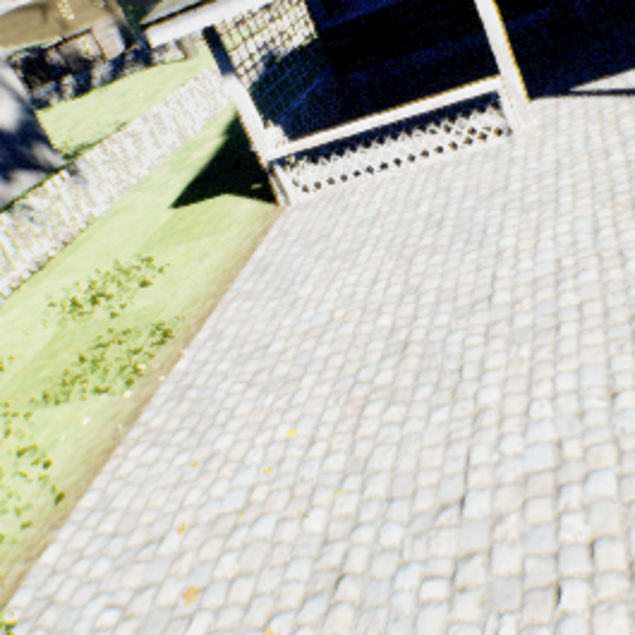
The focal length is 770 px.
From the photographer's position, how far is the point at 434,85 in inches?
549

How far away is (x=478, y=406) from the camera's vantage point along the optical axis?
623 centimetres

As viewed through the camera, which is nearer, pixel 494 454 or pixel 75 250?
pixel 494 454

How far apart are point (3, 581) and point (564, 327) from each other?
16.8 feet

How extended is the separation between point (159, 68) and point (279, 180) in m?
32.6

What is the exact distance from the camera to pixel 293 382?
7.72 meters

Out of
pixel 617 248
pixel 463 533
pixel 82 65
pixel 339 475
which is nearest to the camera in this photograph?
pixel 463 533

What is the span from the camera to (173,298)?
10.9 meters

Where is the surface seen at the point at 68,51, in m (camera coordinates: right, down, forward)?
(-21.04, -22.70, 63.19)

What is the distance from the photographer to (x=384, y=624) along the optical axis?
5010mm

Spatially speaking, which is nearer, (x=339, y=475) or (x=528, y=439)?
(x=528, y=439)

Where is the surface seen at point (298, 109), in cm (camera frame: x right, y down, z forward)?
(-33, -373, 1318)

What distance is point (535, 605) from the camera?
4638 millimetres

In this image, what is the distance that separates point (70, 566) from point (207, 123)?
1625 cm

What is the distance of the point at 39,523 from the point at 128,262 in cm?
609

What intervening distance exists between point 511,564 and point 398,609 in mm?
730

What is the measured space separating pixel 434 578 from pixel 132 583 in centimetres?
245

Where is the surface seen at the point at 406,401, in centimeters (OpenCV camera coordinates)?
(77, 64, 669)

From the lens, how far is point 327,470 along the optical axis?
6407mm

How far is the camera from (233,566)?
19.7 ft

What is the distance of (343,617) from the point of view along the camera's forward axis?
5194mm

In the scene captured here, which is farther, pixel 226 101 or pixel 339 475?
pixel 226 101

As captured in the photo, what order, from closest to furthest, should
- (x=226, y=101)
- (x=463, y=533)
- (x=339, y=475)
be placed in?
(x=463, y=533) < (x=339, y=475) < (x=226, y=101)
